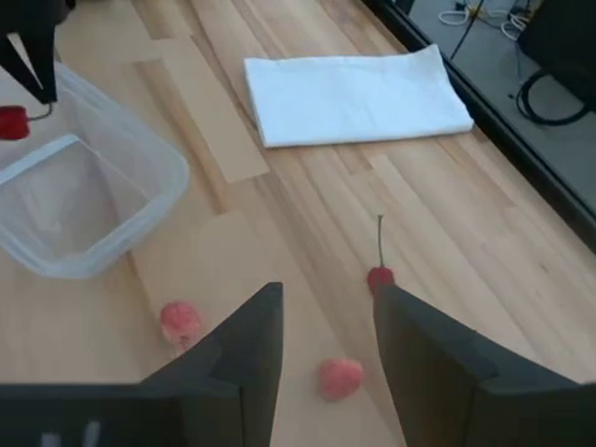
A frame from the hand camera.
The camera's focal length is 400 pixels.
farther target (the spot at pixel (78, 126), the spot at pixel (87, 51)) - The spot at pixel (87, 51).
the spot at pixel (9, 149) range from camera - 13 inches.
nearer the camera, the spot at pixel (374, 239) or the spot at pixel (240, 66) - The spot at pixel (374, 239).
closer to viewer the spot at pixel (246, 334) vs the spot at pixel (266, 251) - The spot at pixel (246, 334).
